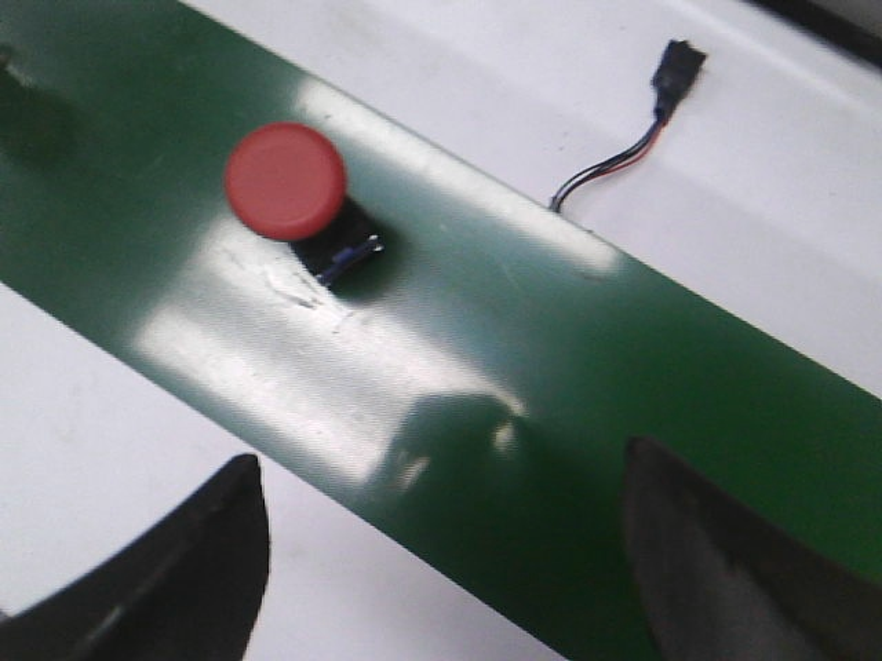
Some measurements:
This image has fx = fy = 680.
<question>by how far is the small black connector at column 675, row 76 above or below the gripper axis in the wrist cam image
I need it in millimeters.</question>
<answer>Up: 63 mm.</answer>
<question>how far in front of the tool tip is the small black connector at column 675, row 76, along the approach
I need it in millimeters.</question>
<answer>Approximately 269 mm.</answer>
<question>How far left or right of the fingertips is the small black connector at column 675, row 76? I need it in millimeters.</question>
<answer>Right: 116 mm.</answer>
